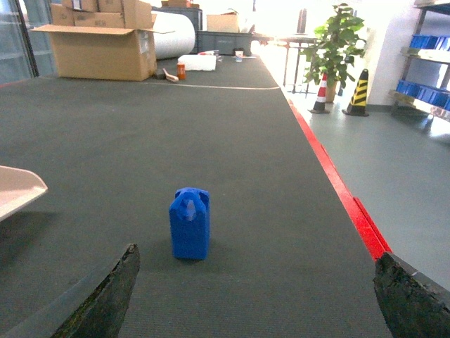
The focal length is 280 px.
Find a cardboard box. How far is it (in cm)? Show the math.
Pixel: (61, 14)
Edges: (51, 14), (72, 14)
Size in the image = 72 - 51 = 21 px
Actual size ≈ 10.0 cm
Distance = focal length · actual size / size in the image = 280 · 10.0 / 21 = 133.3 cm
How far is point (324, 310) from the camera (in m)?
0.315
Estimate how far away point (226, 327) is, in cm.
29.4
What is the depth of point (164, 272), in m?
0.353
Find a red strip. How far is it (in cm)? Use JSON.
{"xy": [370, 235], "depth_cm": 44.2}
